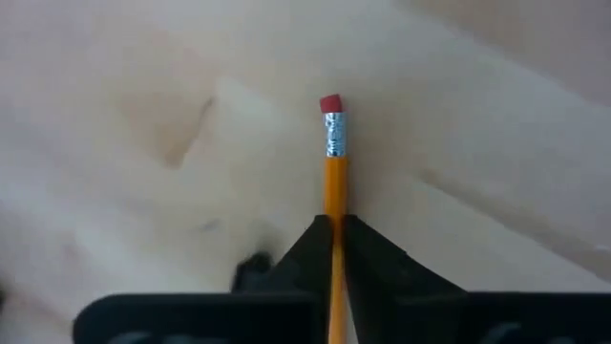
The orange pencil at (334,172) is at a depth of 10.9 centimeters.
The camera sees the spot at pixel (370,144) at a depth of 11.1 centimeters.
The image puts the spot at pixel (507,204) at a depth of 10.6 centimeters.
